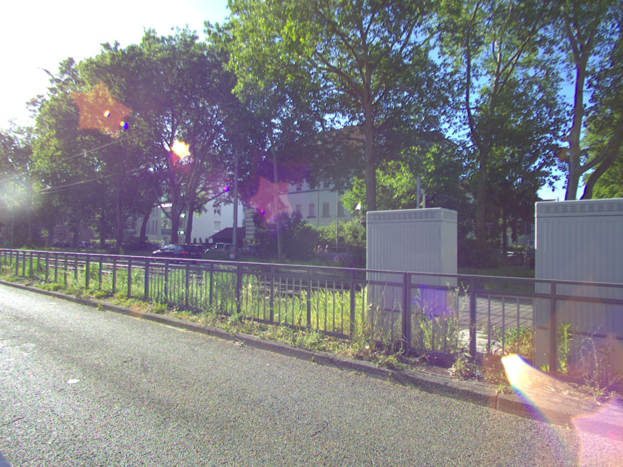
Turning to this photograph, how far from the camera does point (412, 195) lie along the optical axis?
129 ft

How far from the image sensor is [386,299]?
10.7m

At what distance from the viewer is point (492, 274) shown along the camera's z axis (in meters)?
4.03

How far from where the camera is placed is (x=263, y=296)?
8.41 metres

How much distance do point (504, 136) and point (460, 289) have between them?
871 inches

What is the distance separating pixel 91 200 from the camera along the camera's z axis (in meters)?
49.9

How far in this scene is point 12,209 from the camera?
6910cm

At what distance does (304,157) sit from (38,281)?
2331 cm

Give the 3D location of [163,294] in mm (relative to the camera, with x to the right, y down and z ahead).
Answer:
(-3056, 1228, 8408)

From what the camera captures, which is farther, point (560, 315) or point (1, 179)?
point (1, 179)

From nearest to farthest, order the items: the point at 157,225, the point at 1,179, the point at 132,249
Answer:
the point at 132,249 < the point at 1,179 < the point at 157,225

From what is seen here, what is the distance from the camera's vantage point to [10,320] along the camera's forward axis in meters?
7.16

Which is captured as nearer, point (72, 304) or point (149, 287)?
point (72, 304)

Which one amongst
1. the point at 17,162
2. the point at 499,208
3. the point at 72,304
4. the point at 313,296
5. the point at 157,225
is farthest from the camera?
the point at 157,225

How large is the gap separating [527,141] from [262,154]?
68.3 feet

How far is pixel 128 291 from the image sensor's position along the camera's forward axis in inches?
373

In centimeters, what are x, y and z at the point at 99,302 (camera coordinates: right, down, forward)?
(-437, 139, 838)

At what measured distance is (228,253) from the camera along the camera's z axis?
120 ft

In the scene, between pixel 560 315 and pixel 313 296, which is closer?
pixel 560 315

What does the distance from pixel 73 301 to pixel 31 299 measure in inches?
59.9

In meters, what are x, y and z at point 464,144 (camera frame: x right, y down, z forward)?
(10.09, -5.72, 27.49)

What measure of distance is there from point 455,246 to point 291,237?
26032 millimetres

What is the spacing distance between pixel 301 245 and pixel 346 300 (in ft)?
69.7
